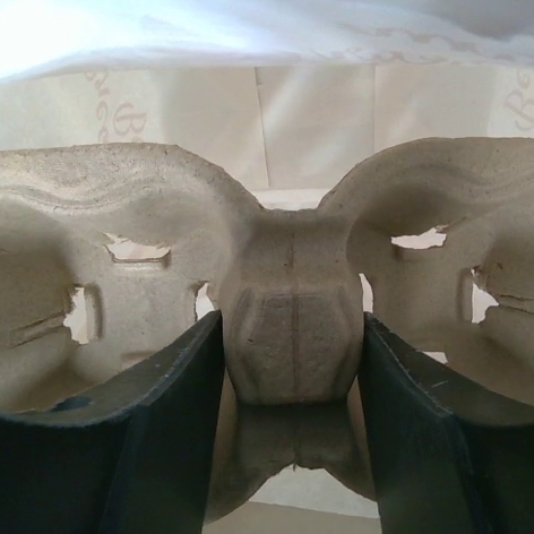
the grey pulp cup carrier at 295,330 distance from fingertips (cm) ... 4
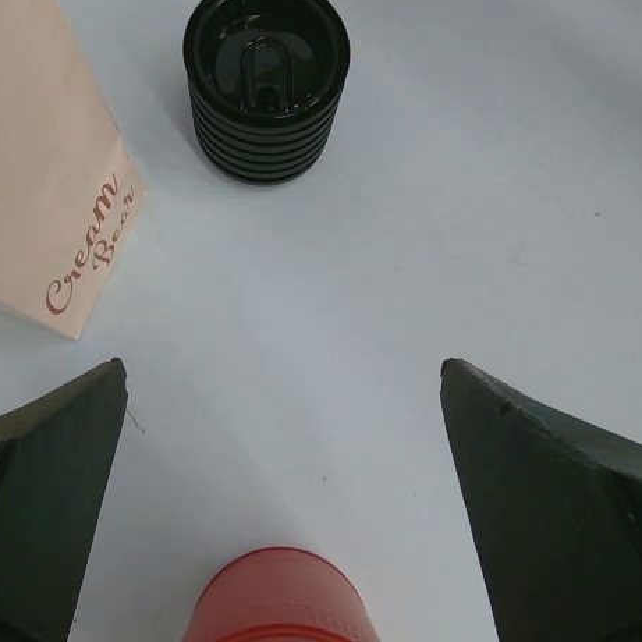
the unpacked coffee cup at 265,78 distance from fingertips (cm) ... 21
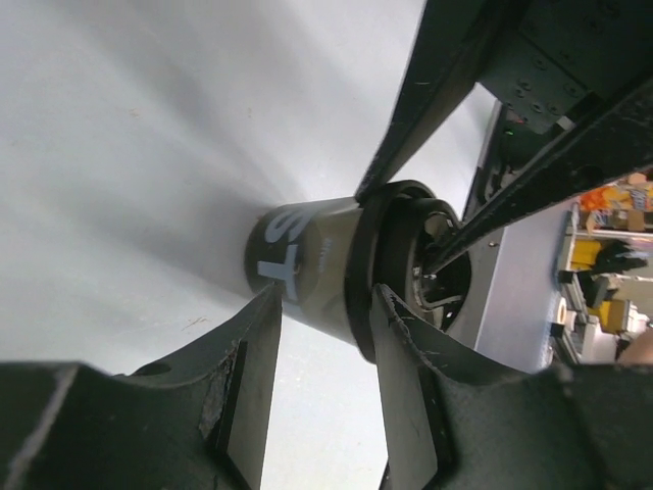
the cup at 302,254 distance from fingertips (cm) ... 5
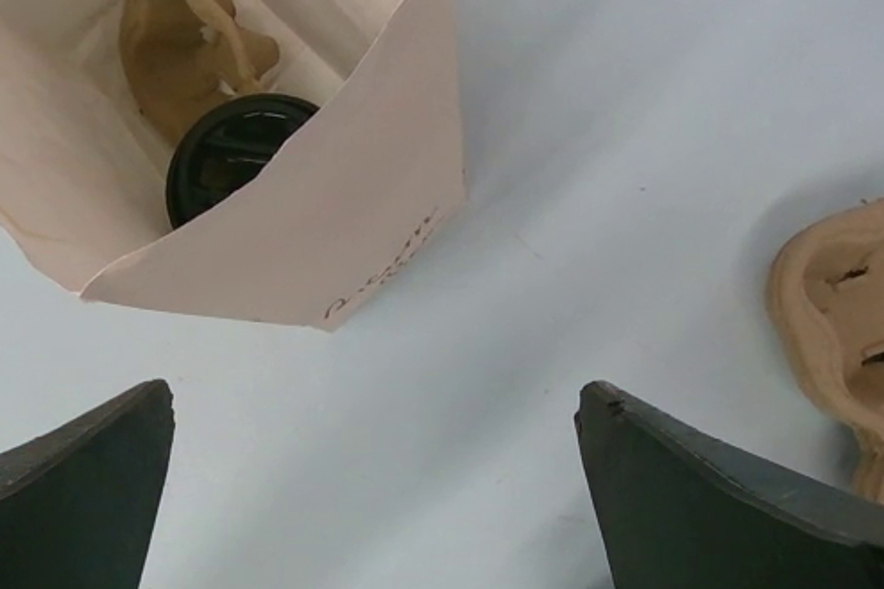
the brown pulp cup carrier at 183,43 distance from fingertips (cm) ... 34
